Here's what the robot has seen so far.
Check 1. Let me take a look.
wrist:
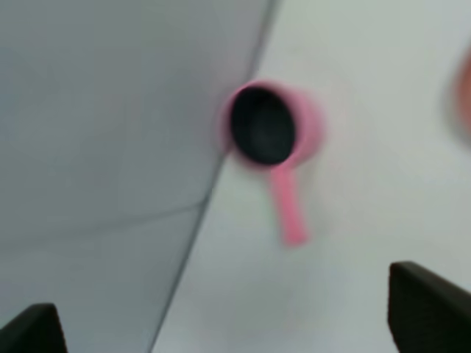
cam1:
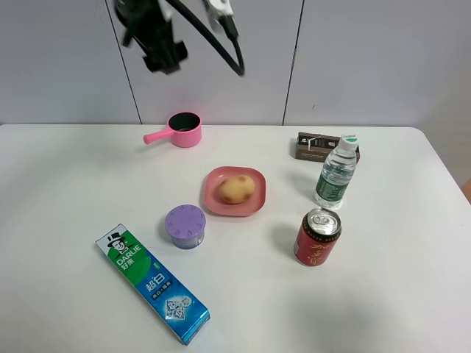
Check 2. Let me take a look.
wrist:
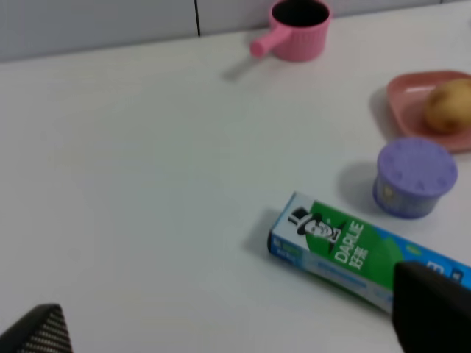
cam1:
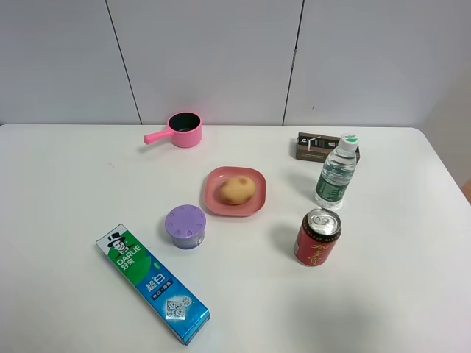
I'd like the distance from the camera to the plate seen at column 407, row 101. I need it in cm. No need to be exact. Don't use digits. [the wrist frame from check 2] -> sixty centimetres
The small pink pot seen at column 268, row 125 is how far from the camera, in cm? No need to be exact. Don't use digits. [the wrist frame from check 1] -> forty-seven centimetres
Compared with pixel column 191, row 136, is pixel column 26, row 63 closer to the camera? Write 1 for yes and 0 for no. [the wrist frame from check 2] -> 0
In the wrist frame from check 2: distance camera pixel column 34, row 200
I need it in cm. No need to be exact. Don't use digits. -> fifty centimetres
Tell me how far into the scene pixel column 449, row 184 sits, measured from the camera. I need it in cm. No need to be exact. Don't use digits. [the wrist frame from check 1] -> thirty-nine centimetres
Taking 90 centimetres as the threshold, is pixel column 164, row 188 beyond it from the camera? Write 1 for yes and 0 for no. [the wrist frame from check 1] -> 0
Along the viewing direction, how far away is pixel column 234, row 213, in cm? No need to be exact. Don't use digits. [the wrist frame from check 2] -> forty-nine centimetres
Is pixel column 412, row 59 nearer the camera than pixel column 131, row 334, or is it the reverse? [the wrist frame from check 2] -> pixel column 131, row 334
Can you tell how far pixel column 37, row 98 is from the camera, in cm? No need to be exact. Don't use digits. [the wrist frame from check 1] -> thirty-two centimetres
